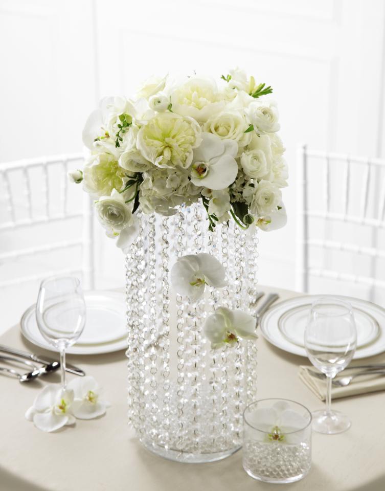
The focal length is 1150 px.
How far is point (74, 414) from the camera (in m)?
1.82
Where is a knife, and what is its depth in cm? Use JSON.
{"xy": [265, 306], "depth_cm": 215.0}
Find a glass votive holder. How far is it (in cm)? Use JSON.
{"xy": [276, 441], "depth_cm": 162.8}
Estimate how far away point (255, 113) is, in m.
1.56
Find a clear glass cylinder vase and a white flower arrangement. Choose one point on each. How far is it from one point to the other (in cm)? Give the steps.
Clear glass cylinder vase: pixel (177, 343), depth ≈ 170.9 cm
White flower arrangement: pixel (186, 153), depth ≈ 156.5 cm
Difference across the image ≈ 27.2 cm
Depth difference = 170.9 - 156.5 = 14.4 cm
Distance = √(difference across the image² + depth difference²) = √(27.2² + 14.4²) = 30.8 cm
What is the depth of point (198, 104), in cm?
158.5
